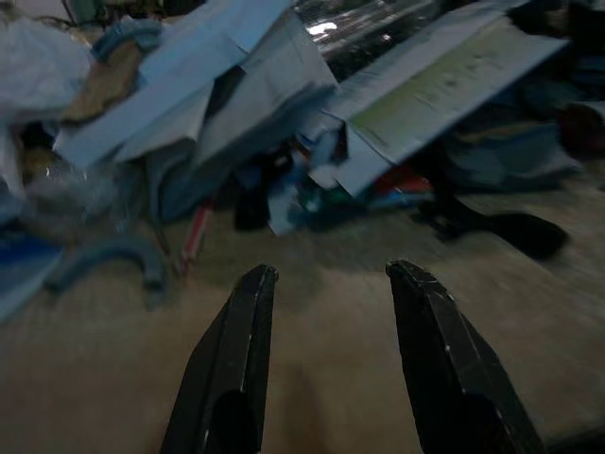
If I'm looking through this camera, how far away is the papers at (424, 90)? The papers at (424, 90) appears at a camera distance of 21.1 centimeters.
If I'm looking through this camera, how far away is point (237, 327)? Point (237, 327) appears at a camera distance of 7.6 centimeters.
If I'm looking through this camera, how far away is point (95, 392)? Point (95, 392) appears at a camera distance of 16.4 centimeters.
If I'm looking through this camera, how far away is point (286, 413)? Point (286, 413) appears at a camera distance of 14.8 centimeters.
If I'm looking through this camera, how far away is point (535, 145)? Point (535, 145) appears at a camera distance of 23.9 centimeters.
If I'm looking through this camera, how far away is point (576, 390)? Point (576, 390) appears at a camera distance of 14.4 centimeters.
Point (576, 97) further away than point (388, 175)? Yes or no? yes
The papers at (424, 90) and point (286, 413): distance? The segment joining the papers at (424, 90) and point (286, 413) has a length of 17.3 centimeters.
